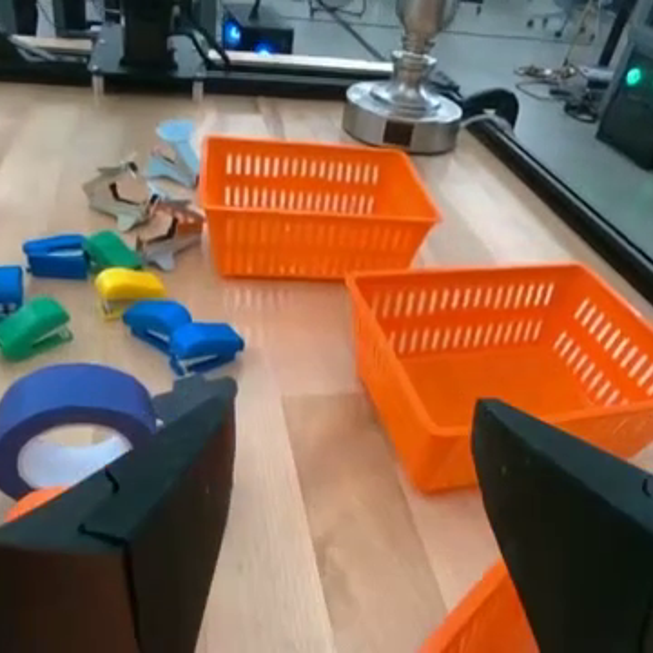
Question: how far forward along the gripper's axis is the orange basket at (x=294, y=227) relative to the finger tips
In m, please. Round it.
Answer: 0.26 m ahead.

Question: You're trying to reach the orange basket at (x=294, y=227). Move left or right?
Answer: My answer: left.

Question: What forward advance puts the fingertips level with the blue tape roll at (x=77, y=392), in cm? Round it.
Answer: 10 cm.

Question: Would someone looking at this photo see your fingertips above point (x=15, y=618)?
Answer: Yes.

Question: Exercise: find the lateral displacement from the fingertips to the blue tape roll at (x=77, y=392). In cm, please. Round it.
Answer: Should be 10 cm to the left.

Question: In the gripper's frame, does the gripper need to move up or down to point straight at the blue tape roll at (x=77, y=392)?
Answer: Shift down.

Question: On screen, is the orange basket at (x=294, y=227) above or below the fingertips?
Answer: In the shot, the orange basket at (x=294, y=227) is above the fingertips.

